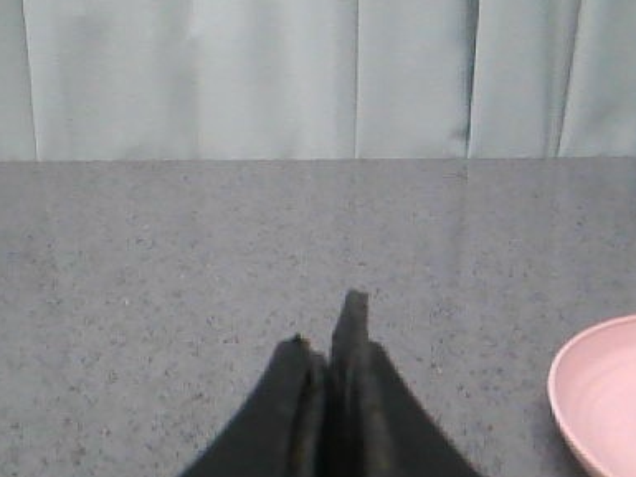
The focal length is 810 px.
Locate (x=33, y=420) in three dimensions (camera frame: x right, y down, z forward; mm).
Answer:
(-141, 90, 413)

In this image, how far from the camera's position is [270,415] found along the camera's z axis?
90 mm

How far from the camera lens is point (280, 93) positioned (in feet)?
2.633

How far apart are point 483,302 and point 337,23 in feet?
1.176

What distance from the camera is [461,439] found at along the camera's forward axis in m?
0.393

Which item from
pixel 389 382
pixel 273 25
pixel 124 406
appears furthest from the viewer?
pixel 273 25

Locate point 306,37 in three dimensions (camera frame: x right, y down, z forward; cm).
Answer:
(-1.1, -19.5, 77.9)

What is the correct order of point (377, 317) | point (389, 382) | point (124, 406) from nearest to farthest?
point (389, 382) → point (124, 406) → point (377, 317)

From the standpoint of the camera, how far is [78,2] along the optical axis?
0.752 meters

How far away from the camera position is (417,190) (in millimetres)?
732

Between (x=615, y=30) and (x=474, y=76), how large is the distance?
0.145m

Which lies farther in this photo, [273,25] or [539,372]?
[273,25]

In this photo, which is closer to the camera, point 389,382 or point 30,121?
point 389,382

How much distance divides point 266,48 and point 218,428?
18.49 inches

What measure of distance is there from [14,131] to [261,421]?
78.2 cm

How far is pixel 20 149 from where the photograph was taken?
0.811 m

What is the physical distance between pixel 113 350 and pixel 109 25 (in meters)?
0.399

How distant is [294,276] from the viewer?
56.5cm

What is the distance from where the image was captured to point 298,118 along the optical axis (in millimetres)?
813

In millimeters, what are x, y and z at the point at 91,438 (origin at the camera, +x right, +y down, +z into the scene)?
(-109, 96, 400)

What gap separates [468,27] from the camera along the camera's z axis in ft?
2.560

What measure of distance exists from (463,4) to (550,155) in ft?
0.610

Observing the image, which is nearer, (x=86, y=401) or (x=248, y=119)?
(x=86, y=401)
